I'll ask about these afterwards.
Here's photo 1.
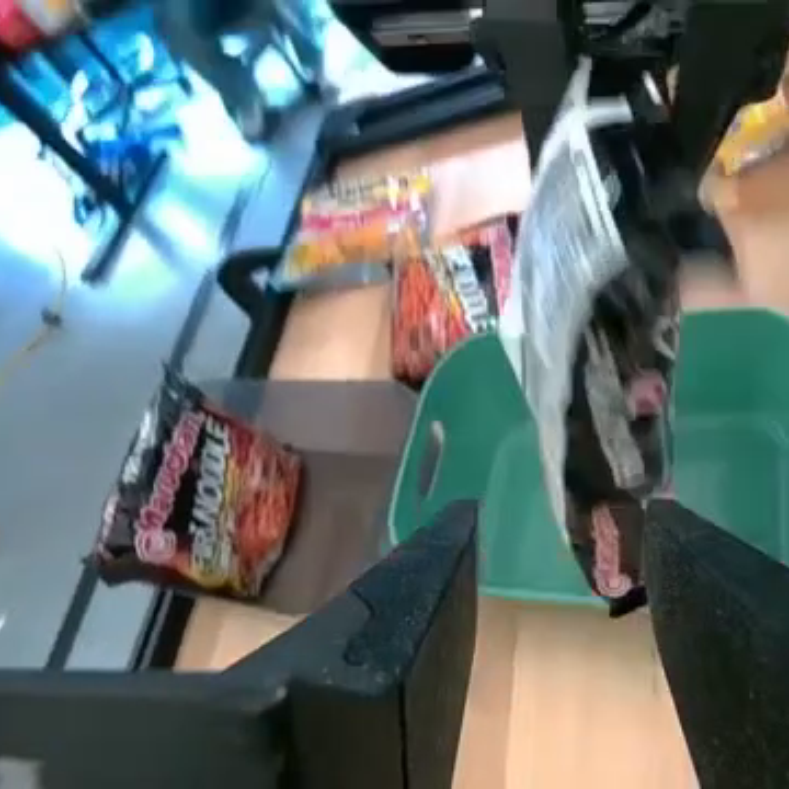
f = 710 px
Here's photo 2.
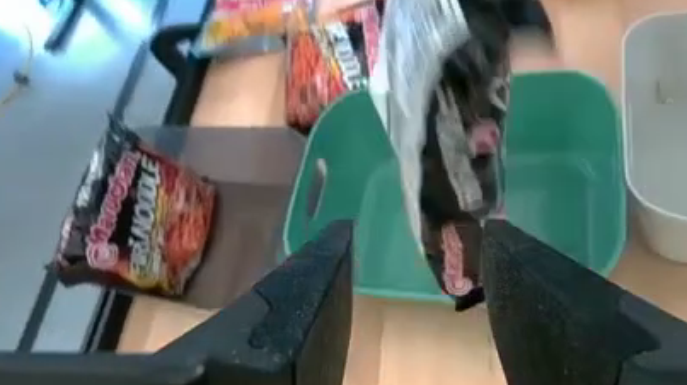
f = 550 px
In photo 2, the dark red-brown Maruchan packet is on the left.
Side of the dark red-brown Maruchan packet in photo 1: left.
